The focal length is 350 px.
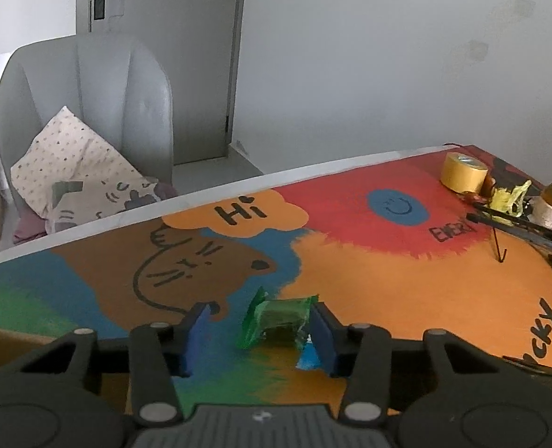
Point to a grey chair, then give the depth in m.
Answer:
(85,102), 0.774 m

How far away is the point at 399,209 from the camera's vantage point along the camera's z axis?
467 mm

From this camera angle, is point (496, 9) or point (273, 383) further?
point (496, 9)

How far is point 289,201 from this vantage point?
1.453ft

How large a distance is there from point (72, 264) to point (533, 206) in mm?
697

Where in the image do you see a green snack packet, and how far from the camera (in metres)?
(276,319), 0.253 metres

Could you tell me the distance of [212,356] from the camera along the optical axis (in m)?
0.248

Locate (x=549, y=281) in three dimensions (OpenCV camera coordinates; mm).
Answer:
(385, 78, 374)

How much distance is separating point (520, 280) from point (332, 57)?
1.140 meters

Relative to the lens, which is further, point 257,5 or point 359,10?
point 257,5

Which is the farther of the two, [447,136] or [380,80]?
[380,80]

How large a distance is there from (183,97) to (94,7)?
0.713 m

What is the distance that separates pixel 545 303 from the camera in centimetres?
33.6

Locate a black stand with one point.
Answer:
(518, 227)

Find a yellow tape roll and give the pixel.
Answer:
(463, 171)

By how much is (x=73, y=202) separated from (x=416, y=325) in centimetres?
70.0

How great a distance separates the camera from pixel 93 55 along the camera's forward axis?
743 mm

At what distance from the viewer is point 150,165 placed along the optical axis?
0.873m

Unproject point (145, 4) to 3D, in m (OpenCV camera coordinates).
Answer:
(-0.617, -1.070, 1.362)

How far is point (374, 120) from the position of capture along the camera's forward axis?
1.172m

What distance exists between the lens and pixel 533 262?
404 mm

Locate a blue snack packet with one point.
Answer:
[308, 357]
